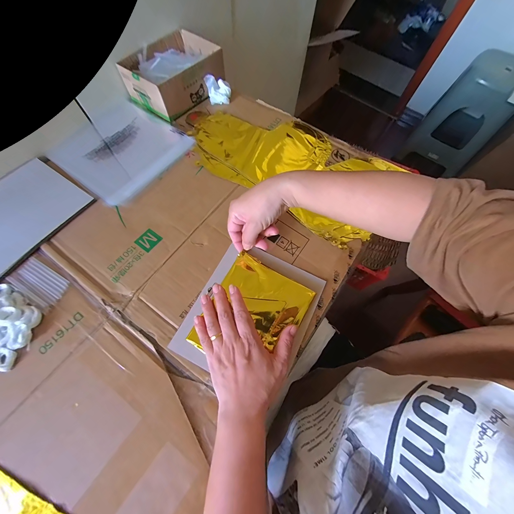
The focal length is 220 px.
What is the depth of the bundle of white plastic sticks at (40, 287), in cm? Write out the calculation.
Edges: (19, 266), (60, 299)
Actual size ≈ 7.8 cm
Size in pixels = √((60 - 19)² + (299 - 266)²) = 53 px
Depth = focal length × actual size / size in pixels = 220 × 7.8 / 53 = 32.4 cm
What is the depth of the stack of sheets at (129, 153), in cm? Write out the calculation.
Edges: (46, 156), (194, 141)
Actual size ≈ 29.7 cm
Size in pixels = √((194 - 46)² + (156 - 141)²) = 149 px
Depth = focal length × actual size / size in pixels = 220 × 29.7 / 149 = 43.9 cm
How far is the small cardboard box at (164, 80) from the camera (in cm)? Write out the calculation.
Edges: (131, 98), (221, 48)
Actual size ≈ 22.6 cm
Size in pixels = √((221 - 131)² + (98 - 48)²) = 103 px
Depth = focal length × actual size / size in pixels = 220 × 22.6 / 103 = 48.3 cm
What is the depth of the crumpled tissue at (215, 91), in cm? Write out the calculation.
Edges: (212, 75), (212, 105)
Actual size ≈ 6.6 cm
Size in pixels = 105 - 75 = 30 px
Depth = focal length × actual size / size in pixels = 220 × 6.6 / 30 = 48.4 cm
